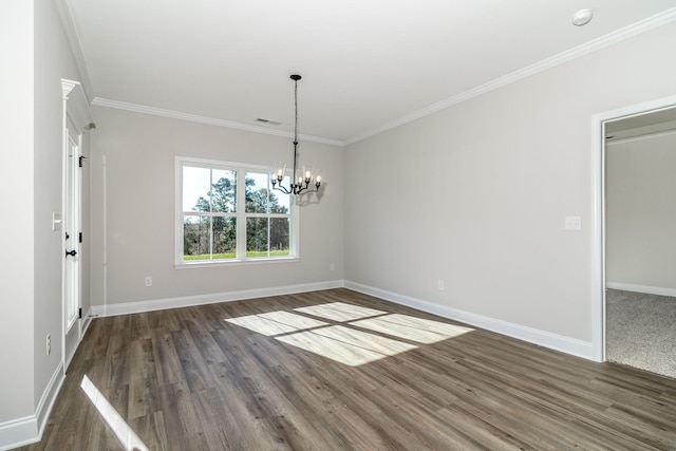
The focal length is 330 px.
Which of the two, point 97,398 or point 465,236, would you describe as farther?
point 465,236

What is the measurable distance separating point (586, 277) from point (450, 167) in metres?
1.95

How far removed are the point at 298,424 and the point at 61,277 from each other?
7.24 ft

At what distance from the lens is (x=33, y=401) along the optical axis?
181 centimetres

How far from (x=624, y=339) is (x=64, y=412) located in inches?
193

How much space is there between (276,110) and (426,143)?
2.17 meters

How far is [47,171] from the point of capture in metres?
2.13

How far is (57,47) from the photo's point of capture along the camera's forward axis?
7.88 feet

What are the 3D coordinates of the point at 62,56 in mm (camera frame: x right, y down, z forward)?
(-2182, -1340, 2578)

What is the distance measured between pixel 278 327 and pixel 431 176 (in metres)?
2.83

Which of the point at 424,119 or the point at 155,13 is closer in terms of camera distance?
the point at 155,13

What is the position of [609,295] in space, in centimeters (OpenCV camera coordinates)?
(466, 120, 557)

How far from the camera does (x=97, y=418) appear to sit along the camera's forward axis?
6.64 ft

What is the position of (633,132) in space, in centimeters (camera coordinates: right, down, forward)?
(514, -162, 566)

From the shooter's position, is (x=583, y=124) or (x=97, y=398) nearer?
(x=97, y=398)

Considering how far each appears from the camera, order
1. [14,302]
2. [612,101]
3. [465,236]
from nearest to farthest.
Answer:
[14,302] < [612,101] < [465,236]

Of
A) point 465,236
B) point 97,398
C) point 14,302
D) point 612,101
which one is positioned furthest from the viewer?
point 465,236

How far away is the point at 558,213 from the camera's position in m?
3.17

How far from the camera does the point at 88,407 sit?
84.7 inches

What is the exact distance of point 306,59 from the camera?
3209 mm

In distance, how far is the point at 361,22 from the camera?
264 cm

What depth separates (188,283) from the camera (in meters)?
4.84

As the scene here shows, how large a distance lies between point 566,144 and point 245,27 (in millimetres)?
3109
